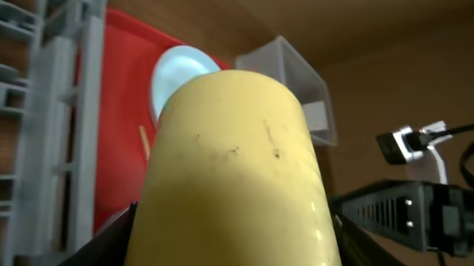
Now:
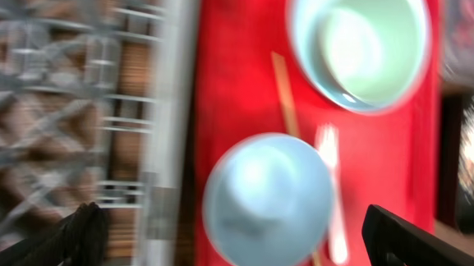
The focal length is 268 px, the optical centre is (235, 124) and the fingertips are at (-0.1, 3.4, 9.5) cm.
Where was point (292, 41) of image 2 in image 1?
[153, 112]
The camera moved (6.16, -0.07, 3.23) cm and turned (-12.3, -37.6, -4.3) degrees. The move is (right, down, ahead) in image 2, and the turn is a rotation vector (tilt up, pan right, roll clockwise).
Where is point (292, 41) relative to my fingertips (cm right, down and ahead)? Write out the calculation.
Same point in image 1: (153, 112)
Lens distortion: small
Without the rotation = (153, 112) rotated by (12.3, 37.6, 4.3) degrees = (340, 50)
Shift in x = 340 - 292 = 48 px
Pixels from centre = 340 - 235 = 105 px
Depth = (focal length * move right - pixels from centre * move ahead) / shift = (268 * 6.16 - 105 * 3.23) / 48 = (1650.88 - 339.15) / 48 = 1311.73 / 48 = 27.3 cm
Right of the camera = (x - centre x) * depth / focal length = (292 - 235) * 27.3 / 268 = 5.8 cm
Down from the camera = (y - centre y) * depth / focal length = (41 - 124) * 27.3 / 268 = -8.5 cm
From the fingertips = (right, down, depth) - fingertips = (5.8, -8.5, 27.3) - (-0.1, 3.4, 9.5) = (5.9, -11.9, 17.8) cm
Would closing now pinch that exact spot? no
